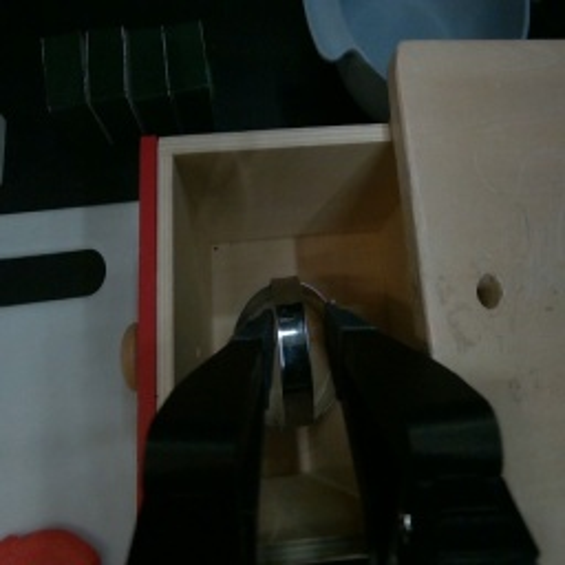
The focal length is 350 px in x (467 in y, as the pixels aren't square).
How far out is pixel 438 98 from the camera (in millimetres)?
130

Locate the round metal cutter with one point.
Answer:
(288, 365)

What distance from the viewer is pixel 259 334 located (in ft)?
0.368

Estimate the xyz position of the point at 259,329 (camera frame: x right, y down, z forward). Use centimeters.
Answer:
(-0.8, 1.2, 11.5)

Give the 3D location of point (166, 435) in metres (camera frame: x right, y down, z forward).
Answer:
(-0.025, 0.024, 0.073)

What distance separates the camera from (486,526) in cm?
6.8

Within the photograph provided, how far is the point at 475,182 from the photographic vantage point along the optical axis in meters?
0.124

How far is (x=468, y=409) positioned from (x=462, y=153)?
0.079 meters

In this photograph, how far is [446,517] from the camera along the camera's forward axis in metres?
0.069

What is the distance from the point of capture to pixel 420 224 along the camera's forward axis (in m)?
0.120

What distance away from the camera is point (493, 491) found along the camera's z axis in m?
0.073

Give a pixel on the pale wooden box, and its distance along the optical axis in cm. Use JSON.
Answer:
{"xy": [466, 224], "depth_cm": 12.1}

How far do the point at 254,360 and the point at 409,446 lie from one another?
0.146 feet

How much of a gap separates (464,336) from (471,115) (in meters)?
0.063

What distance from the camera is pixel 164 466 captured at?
0.071 meters

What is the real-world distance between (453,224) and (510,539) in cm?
7.7

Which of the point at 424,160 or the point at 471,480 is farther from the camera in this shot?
the point at 424,160

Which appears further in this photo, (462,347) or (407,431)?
(462,347)
